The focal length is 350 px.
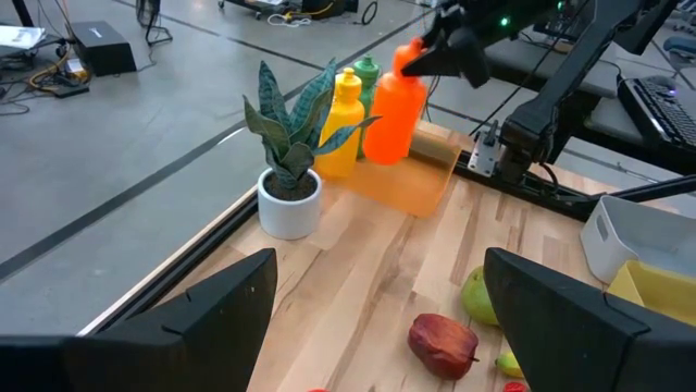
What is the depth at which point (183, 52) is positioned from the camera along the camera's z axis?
3.072 metres

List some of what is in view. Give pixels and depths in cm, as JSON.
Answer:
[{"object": "orange bottle", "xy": [394, 103], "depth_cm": 49.9}]

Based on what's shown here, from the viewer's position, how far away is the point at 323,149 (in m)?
0.461

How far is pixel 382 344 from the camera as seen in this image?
0.431m

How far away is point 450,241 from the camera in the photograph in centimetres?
58.4

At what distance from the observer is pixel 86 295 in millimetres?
1310

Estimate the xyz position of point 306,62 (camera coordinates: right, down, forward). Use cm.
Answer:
(-41.9, -127.3, 327.7)

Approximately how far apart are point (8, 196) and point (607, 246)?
2272 millimetres

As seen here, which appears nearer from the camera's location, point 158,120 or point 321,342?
point 321,342

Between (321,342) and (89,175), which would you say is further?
(89,175)

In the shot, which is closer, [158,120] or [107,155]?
[107,155]

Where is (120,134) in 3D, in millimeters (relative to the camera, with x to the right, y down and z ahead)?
(-1380, -387, 2086)

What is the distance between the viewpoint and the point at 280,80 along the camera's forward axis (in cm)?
293.2

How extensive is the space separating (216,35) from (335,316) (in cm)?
376.7

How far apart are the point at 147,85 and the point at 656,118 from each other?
2.893 m

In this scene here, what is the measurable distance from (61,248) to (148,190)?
0.448 metres

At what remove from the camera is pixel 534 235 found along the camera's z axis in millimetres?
625

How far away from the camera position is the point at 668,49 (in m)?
3.428
